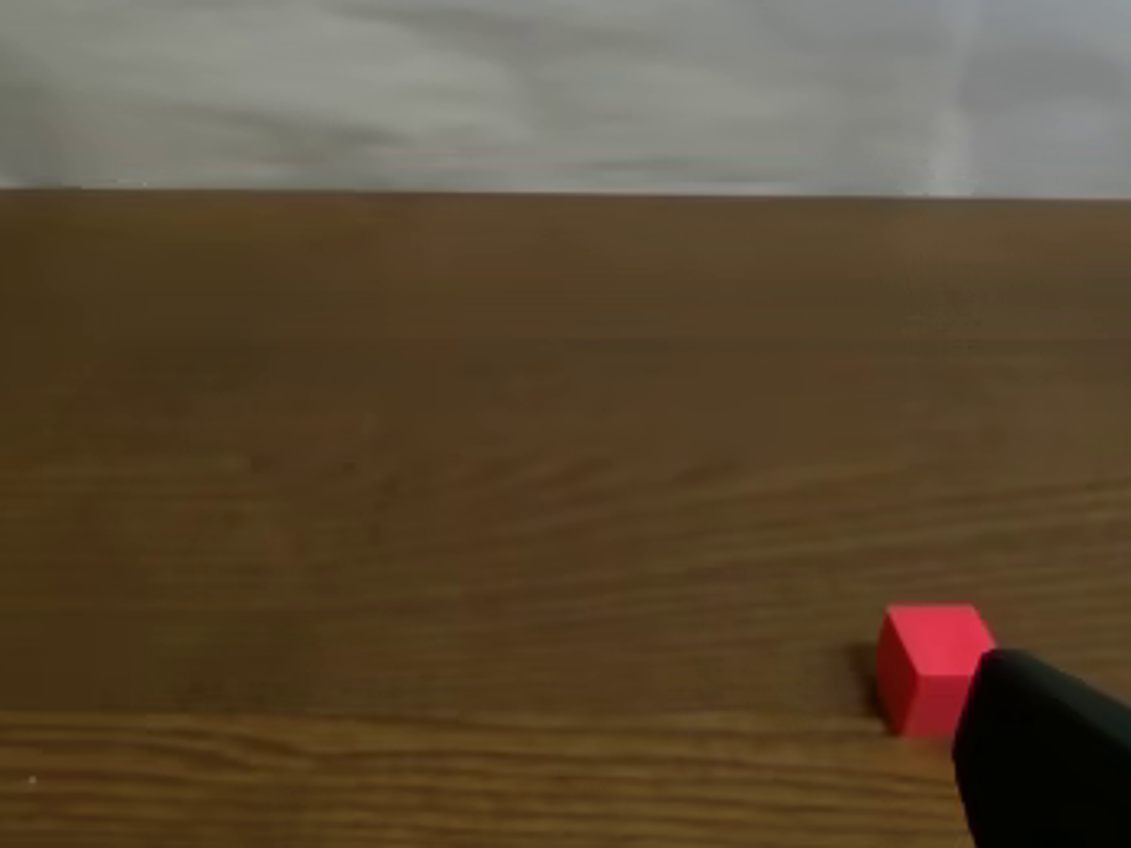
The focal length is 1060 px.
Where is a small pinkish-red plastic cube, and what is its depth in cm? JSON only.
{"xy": [933, 640], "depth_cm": 30.1}
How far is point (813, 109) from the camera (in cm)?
61.7
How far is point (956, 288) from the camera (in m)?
0.54
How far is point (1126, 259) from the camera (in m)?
0.57
